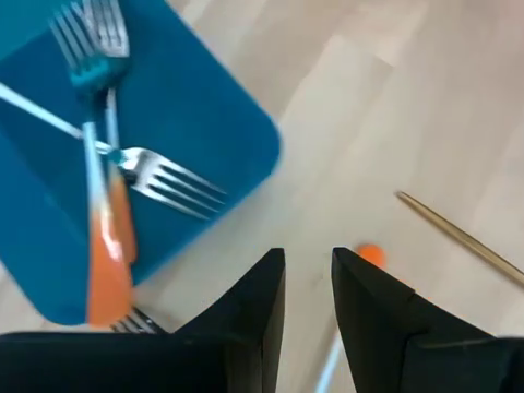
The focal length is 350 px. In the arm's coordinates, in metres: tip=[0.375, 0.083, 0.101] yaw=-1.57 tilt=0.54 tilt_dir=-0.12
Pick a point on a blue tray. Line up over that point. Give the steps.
Blue tray: at (191, 118)
Going straight down, the gripper lands at: (278, 264)
Gap right in the picture ≈ -0.056 m
Gap up in the picture ≈ 0.090 m
Picture right, in the arm's axes = (cos(yaw), sin(yaw)) = (cos(-1.57), sin(-1.57)) = (0.001, -1.000)
Picture up, in the arm's axes = (-sin(yaw), cos(yaw)) = (1.000, 0.001)
Move = gap right × picture right + gap up × picture up = -0.056 × (0.001, -1.000) + 0.090 × (1.000, 0.001) = (0.090, 0.056) m
New position = tip + move = (0.375, 0.083) + (0.090, 0.056) = (0.465, 0.139) m
Distance to move = √(0.090² + 0.056²) = 0.106 m
Lined up to begin with (within 0.02 m)? 0.106 ≥ 0.02, so no
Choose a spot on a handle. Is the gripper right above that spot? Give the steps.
Handle: at (453, 233)
Going straight down, the gripper lands at: (278, 264)
Gap right in the picture ≈ 0.112 m
Gap up in the picture ≈ 0.019 m
Picture right, in the arm's axes = (cos(yaw), sin(yaw)) = (cos(-1.57), sin(-1.57)) = (0.001, -1.000)
Picture up, in the arm's axes = (-sin(yaw), cos(yaw)) = (1.000, 0.001)
Move = gap right × picture right + gap up × picture up = 0.112 × (0.001, -1.000) + 0.019 × (1.000, 0.001) = (0.019, -0.112) m
New position = tip + move = (0.375, 0.083) + (0.019, -0.112) = (0.394, -0.029) m
Distance to move = √(0.019² + (-0.112)²) = 0.114 m
Lined up (within 0.02 m)? 0.114 ≥ 0.02, so no
